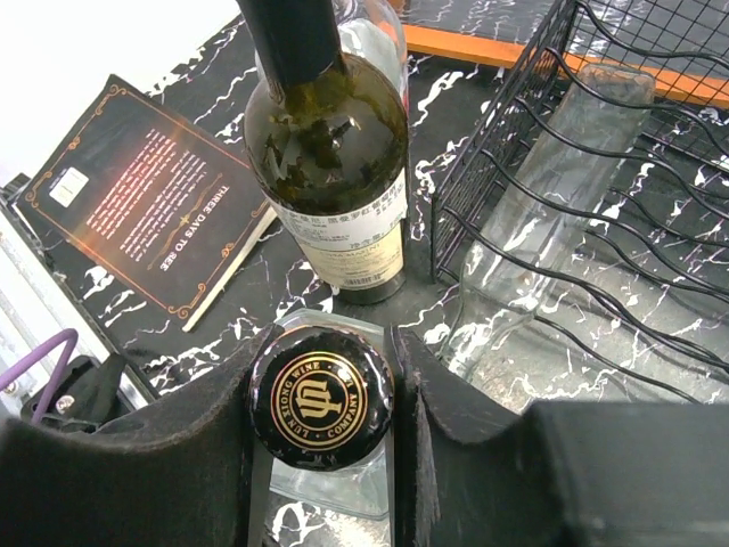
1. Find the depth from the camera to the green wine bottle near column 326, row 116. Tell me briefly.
That's 7.2 inches.
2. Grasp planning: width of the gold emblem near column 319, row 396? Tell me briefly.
Something like 0.7 inches.
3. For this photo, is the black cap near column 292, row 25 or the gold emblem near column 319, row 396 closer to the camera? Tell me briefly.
The gold emblem is closer.
